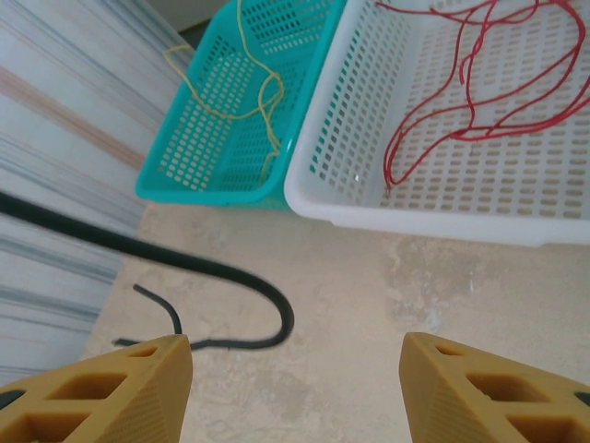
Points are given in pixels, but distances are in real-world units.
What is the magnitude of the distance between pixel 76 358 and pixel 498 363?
0.758m

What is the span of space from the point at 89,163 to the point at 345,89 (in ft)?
1.658

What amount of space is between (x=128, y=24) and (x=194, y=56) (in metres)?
0.235

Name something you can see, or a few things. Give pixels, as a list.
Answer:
- yellow cable (274, 75)

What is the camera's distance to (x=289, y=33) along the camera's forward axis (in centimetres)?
57.3

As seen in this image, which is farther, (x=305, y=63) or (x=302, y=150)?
(x=305, y=63)

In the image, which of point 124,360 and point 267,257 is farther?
point 267,257

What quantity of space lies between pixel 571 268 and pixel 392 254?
5.63 inches

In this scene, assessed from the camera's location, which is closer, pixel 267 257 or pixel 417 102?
pixel 417 102

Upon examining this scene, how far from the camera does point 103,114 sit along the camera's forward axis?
665mm

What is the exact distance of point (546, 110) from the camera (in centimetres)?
32.6

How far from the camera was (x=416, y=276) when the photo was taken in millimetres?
339

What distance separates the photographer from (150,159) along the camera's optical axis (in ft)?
1.671

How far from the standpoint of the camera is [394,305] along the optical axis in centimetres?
34.0

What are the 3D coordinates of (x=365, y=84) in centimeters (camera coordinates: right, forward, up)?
(7.9, 39.6, 14.7)

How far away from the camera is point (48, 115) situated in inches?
23.55

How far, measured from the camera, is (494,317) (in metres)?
0.290

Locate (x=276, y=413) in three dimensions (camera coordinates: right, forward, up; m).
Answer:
(-0.017, 0.362, -0.194)
